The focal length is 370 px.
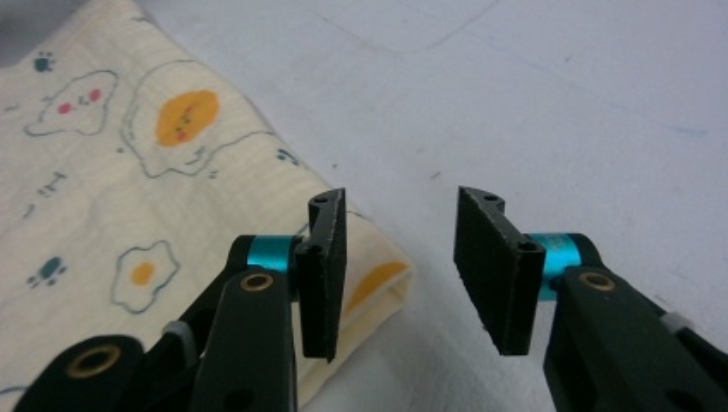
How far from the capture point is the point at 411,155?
6.30 inches

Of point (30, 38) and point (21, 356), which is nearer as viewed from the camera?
point (21, 356)

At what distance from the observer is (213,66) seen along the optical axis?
218 mm

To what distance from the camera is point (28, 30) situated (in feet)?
0.928

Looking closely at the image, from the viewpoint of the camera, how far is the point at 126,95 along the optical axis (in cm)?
21.8

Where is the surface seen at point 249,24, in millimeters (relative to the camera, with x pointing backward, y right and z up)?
(-234, -71, 114)

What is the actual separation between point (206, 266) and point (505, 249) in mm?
117

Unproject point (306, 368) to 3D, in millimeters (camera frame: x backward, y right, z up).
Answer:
(-109, -17, -48)

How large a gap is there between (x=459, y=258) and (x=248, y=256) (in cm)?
5.5

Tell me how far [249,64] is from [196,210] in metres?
0.097

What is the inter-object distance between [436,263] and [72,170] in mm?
192

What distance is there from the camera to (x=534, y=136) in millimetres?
154

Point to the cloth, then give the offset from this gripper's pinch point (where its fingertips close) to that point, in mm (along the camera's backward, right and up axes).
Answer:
(129, 172), offset (-73, -126, 23)

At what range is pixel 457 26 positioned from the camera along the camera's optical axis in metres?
0.197

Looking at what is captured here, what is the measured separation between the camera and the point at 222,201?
15.7 centimetres

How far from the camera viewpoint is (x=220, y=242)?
148mm

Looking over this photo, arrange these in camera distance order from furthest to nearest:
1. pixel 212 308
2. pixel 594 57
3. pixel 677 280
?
pixel 594 57, pixel 677 280, pixel 212 308

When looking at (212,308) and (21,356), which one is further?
(21,356)
